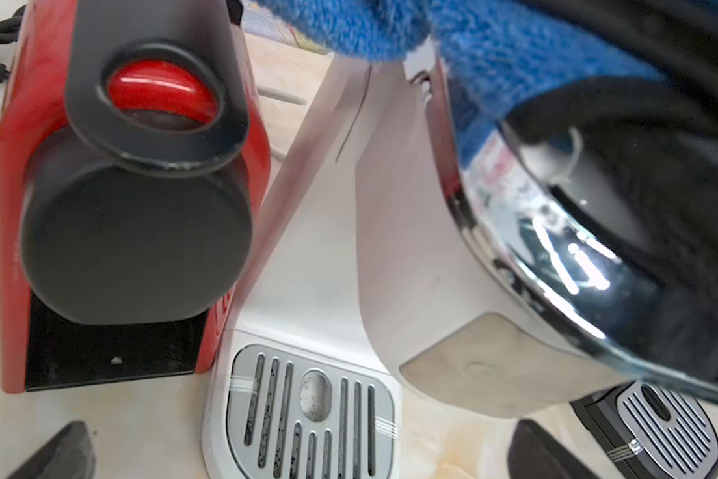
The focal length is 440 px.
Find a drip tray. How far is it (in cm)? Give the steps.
Pixel: (311, 416)
Edges: (227, 410), (393, 452)
Span in pixels = √((393 − 227)² + (452 − 410)²) = 171 px
Real span ≈ 9.9 cm
Depth = focal length × real span ÷ span in pixels = 440 × 9.9 ÷ 171 = 25.5 cm
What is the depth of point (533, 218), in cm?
7.7
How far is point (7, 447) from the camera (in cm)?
21.1
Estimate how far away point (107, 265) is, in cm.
11.9
